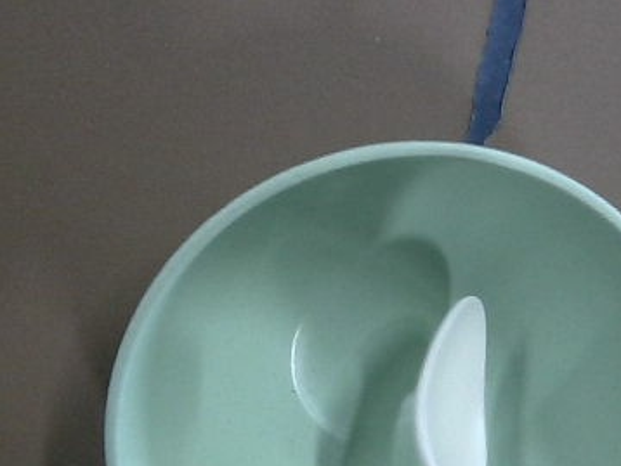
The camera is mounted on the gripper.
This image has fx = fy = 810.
Q1. Using depth, how far is the spot at pixel (198, 432) from the spot at pixel (425, 103), in inches?
A1. 4.2 inches

Q2. What's the distance between the spot at pixel (481, 87) and the spot at pixel (148, 141), in inches?
A2. 3.7 inches

Q3. I'd like the distance from the camera to the spot at pixel (9, 394). (in inches)
A3. 9.1 inches

Q4. What depth does the camera see the spot at pixel (148, 141) at, in inches?
A4. 8.8 inches

Q5. How far off is the spot at pixel (481, 87) from whoever took this picture, in inches?
A5. 8.8 inches

